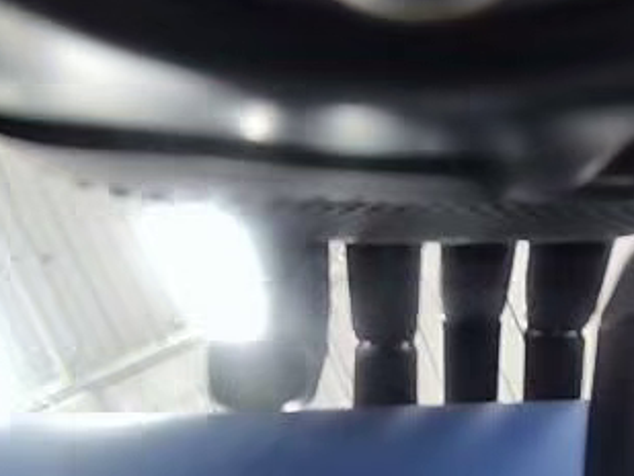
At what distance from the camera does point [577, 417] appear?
It's roughly 9.4 cm from the lens.
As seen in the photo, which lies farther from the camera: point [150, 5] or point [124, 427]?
Looks like point [124, 427].
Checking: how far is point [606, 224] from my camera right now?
Looks like 6.9 cm.
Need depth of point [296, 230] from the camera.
Roughly 9.0 cm.
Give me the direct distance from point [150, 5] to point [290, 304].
approx 5.6 cm
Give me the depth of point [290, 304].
Around 10.0 cm.
